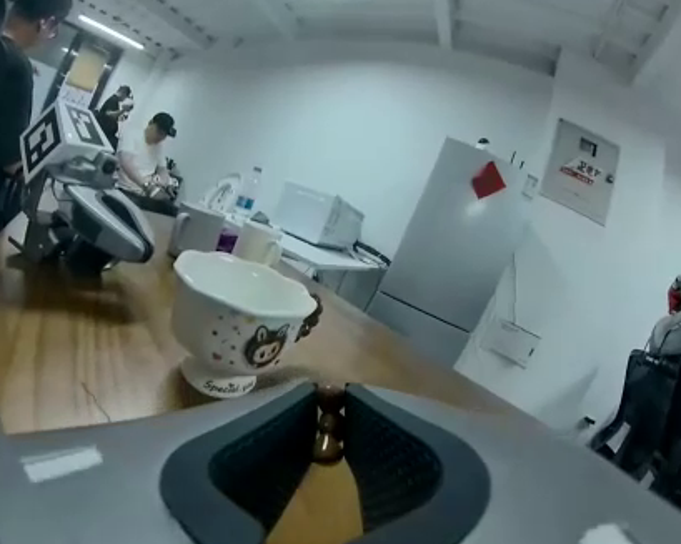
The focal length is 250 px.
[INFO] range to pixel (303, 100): 2.08 metres
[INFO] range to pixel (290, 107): 2.14 metres
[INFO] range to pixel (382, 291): 1.23 metres
